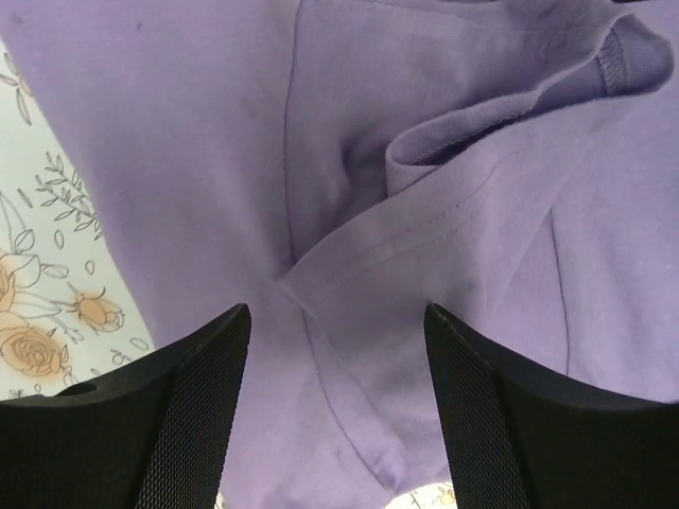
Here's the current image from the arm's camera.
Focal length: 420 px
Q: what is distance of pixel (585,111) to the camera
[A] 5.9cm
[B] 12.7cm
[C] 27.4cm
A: B
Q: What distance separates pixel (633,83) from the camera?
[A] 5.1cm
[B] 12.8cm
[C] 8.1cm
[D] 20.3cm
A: B
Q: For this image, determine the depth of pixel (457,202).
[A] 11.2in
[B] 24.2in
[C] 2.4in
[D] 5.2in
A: D
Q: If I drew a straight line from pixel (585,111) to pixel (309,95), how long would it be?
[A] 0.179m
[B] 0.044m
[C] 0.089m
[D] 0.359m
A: C
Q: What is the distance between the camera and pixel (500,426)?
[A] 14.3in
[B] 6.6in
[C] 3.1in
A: C
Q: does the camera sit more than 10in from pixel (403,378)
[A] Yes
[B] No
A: B
